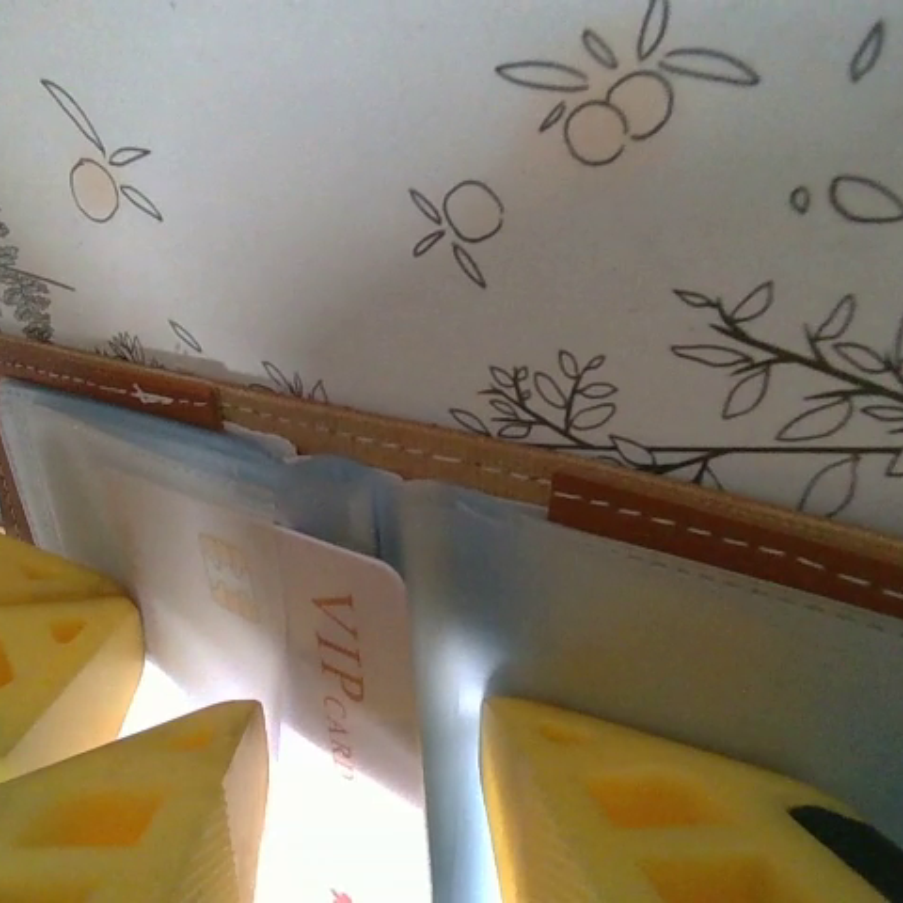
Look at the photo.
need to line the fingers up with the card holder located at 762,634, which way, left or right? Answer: right
